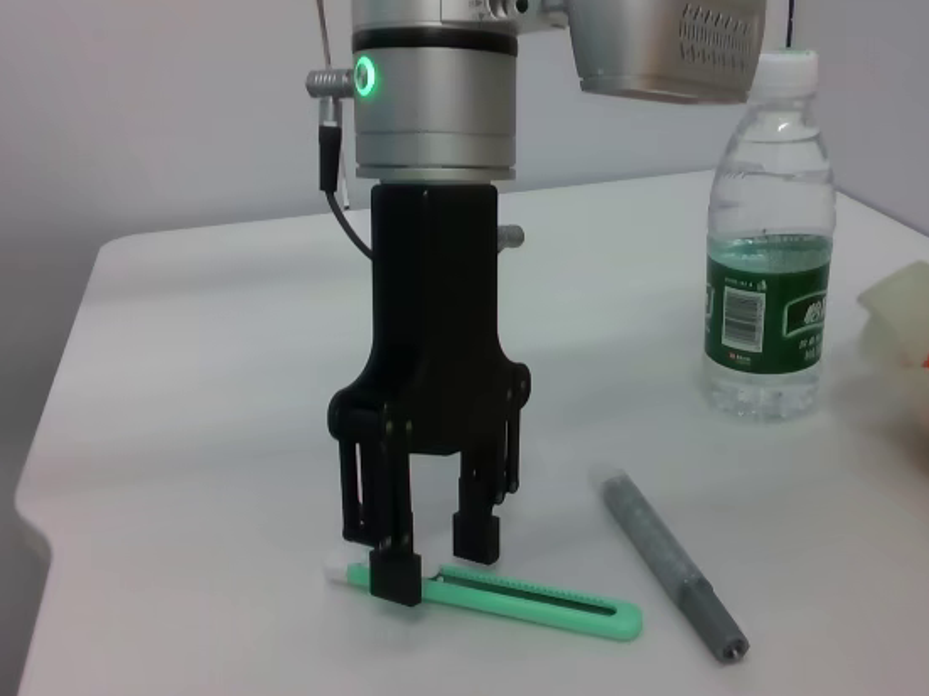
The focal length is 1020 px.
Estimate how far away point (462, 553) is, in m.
0.408
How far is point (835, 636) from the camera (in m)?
0.377
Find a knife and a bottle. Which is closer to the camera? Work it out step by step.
Knife: pixel (540, 609), depth ≈ 38.4 cm
Bottle: pixel (771, 251), depth ≈ 48.5 cm
Comparison: 38.4 < 48.5
Closer to the camera: knife
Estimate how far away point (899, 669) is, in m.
0.360
